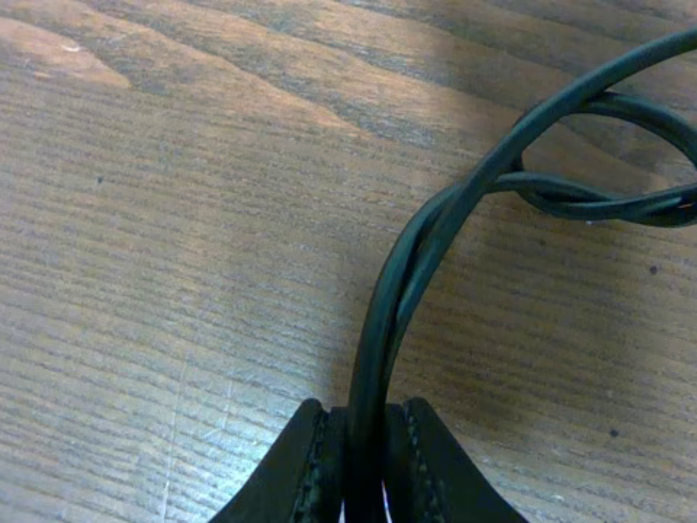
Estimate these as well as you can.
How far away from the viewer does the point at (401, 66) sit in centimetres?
13.6 cm
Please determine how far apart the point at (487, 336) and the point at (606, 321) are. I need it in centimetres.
3.1 cm
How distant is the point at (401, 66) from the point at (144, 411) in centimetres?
12.3 cm
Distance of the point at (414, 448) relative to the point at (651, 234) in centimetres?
9.0 cm
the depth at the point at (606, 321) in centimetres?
11.9 cm
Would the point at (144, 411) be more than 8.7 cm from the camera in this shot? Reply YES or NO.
YES
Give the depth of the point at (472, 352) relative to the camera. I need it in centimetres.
12.3 cm
